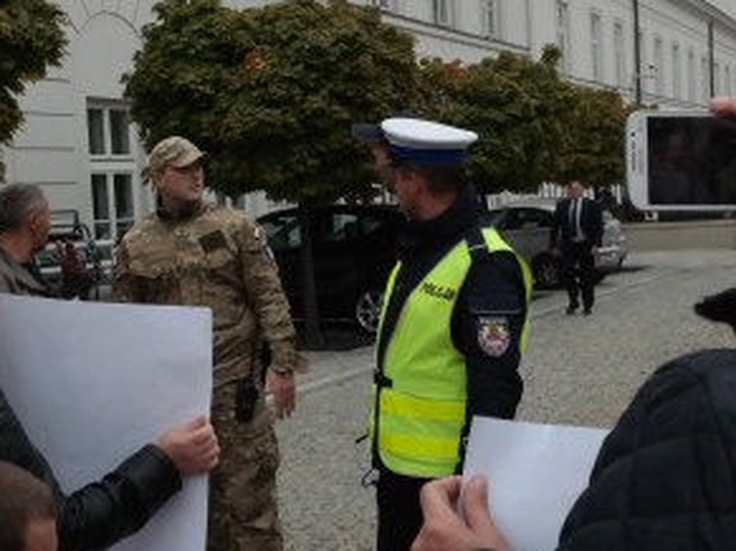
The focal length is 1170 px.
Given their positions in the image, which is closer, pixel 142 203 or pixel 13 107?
pixel 13 107

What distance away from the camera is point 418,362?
11.4 feet

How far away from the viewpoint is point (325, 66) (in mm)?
12590

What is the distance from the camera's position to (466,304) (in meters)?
3.38

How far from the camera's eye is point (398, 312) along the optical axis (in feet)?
11.7

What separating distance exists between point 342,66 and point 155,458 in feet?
34.7

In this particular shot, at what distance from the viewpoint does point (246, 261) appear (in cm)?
467

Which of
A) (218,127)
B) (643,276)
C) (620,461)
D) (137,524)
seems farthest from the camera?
(643,276)

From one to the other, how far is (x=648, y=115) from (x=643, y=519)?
3.27 ft

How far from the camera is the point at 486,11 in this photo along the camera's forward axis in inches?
1142

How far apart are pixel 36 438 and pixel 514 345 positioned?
4.83 feet

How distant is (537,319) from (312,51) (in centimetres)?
521

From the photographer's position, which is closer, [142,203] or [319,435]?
[319,435]

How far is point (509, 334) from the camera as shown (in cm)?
338

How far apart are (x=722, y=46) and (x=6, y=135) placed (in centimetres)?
5316

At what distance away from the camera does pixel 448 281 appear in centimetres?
341

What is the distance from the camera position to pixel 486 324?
3353 mm

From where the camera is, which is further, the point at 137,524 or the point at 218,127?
the point at 218,127

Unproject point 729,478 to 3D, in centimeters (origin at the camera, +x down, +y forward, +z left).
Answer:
(14, 83, -25)

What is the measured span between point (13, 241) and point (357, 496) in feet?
8.66

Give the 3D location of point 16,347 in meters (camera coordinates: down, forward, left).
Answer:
(0.16, 2.49, 0.76)

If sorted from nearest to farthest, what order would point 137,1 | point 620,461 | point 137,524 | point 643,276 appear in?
1. point 620,461
2. point 137,524
3. point 137,1
4. point 643,276

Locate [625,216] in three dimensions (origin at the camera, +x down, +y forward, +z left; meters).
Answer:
(-1.78, 35.25, -7.63)
